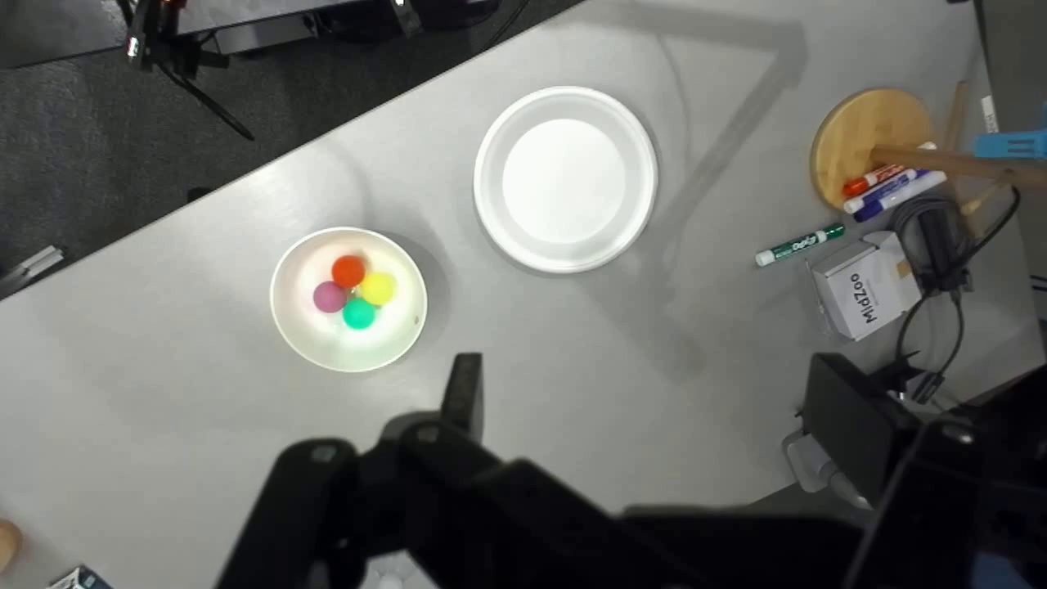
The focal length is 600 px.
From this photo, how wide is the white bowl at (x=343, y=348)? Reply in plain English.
The physical width of the white bowl at (x=343, y=348) comes out to 7.4 inches.
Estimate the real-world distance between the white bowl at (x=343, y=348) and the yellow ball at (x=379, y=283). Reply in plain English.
The straight-line distance between the white bowl at (x=343, y=348) and the yellow ball at (x=379, y=283) is 4.2 inches.
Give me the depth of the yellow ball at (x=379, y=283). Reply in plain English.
The depth of the yellow ball at (x=379, y=283) is 28.4 inches.
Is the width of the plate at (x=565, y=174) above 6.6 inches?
yes
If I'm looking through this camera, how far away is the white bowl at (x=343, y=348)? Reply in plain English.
Judging by eye, the white bowl at (x=343, y=348) is 29.9 inches from the camera.
